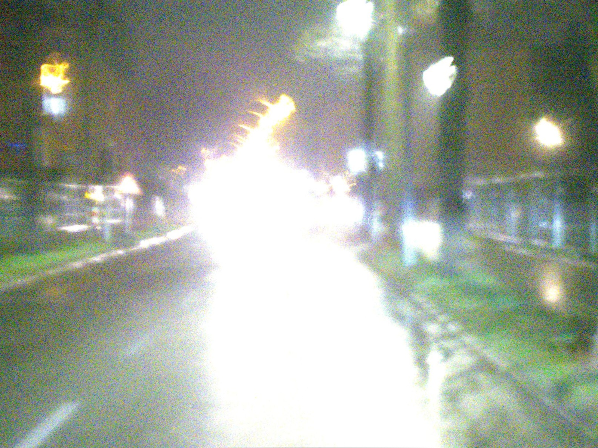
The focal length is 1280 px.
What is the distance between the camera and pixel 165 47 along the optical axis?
34.2 m

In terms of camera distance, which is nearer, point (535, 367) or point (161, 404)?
point (161, 404)

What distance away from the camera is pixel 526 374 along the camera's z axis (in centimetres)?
1094

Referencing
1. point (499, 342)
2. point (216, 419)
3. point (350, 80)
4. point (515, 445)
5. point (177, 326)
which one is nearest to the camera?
point (515, 445)

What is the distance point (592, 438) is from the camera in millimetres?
8229

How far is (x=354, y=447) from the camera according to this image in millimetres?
7944

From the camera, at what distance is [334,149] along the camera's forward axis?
51.0 metres

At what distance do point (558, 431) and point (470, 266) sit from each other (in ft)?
40.6

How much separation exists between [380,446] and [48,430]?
219cm

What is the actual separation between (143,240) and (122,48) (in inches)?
346

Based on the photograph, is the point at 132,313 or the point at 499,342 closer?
the point at 499,342

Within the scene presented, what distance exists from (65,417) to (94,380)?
82.4 inches

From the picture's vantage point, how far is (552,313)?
1599cm

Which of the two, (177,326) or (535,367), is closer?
(535,367)

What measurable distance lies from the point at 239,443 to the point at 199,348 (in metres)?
5.22

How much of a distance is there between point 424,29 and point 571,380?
21.1 m

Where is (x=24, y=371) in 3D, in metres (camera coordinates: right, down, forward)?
(-2.46, 1.32, 11.52)

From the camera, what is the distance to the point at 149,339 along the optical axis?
46.8ft

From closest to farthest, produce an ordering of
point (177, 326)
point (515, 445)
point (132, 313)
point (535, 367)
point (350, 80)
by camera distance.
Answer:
1. point (515, 445)
2. point (535, 367)
3. point (177, 326)
4. point (132, 313)
5. point (350, 80)

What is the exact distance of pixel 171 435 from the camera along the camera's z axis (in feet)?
27.5

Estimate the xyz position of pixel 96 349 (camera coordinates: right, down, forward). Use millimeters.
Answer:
(-2089, 1283, 13235)

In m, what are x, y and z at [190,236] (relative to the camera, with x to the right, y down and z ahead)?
(-3.76, 0.42, 44.65)

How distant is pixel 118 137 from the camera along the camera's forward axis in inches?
1737
